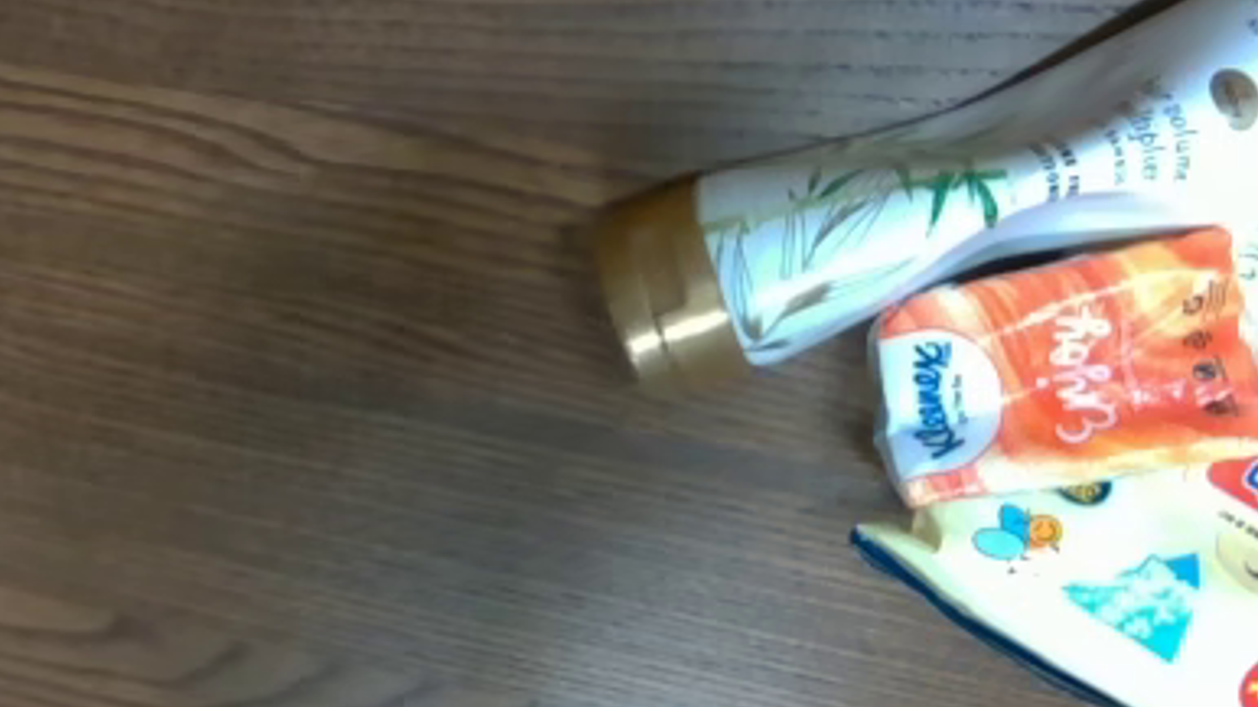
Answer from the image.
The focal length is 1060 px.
the packet near x=1070, y=373 real width - 48mm
viewer distance to the packet near x=1070, y=373 - 233mm
